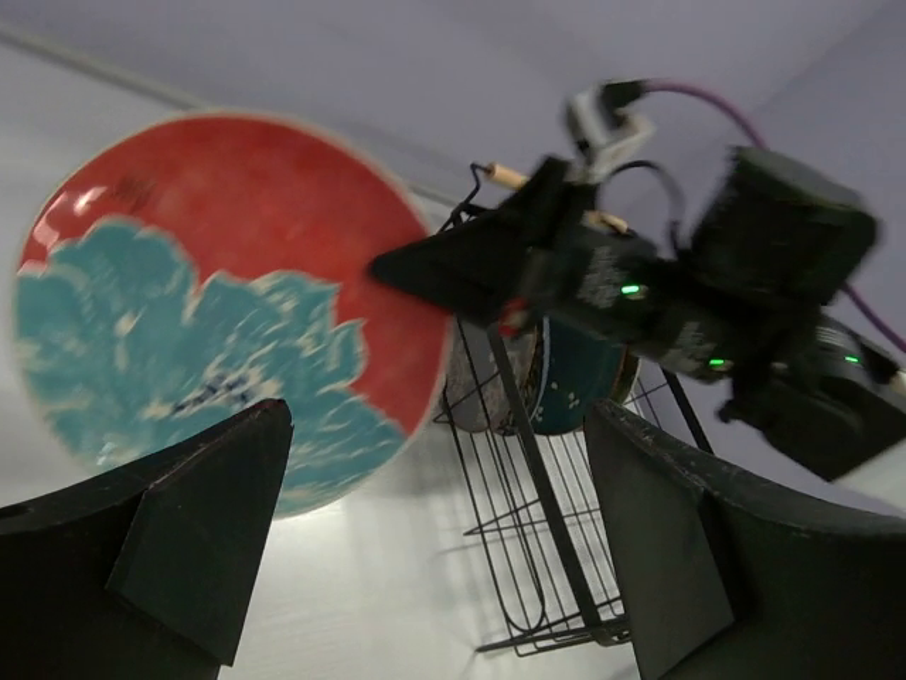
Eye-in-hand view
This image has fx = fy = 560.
**Question:** left or right of the gripper, the dish rack @ x=581, y=598?
**Answer:** right

**Question:** In gripper-forward terms, how far away is the dish rack @ x=581, y=598 from the tips? Measure in inches. Leave out the unit.
**Answer:** 1.1

**Question:** Tool tip moves 20 inches along its heading. Still short of the wooden handle @ x=501, y=176 afterwards?
**Answer:** no

**Question:** How far to the left or right of where the gripper is pointing is the wooden handle @ x=501, y=176? Measure in inches. Leave out the unit. Positive means right.
**Answer:** +2.1

